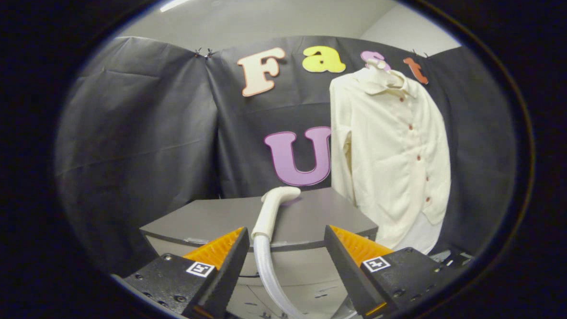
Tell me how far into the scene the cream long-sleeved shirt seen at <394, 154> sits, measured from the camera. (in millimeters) Approximately 323 millimeters.
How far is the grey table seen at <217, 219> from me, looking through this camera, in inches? Its depth is about 12.7 inches.
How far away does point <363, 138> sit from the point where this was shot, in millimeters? Its depth is about 336 millimeters.
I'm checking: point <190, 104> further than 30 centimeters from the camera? yes
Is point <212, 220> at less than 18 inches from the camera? yes
